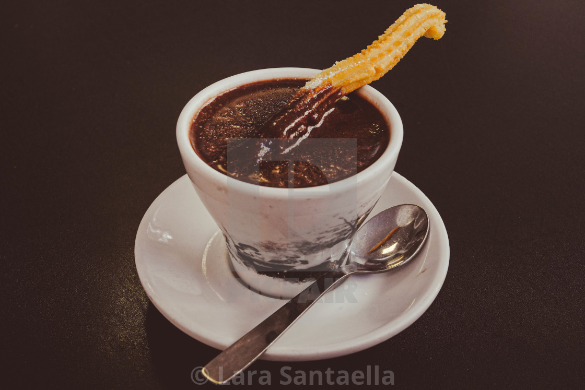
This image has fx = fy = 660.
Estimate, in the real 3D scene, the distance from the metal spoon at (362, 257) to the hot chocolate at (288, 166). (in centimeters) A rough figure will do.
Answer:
7 cm
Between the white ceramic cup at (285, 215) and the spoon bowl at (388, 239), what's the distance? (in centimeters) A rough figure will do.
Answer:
8 cm
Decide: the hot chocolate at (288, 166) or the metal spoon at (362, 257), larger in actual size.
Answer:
the metal spoon
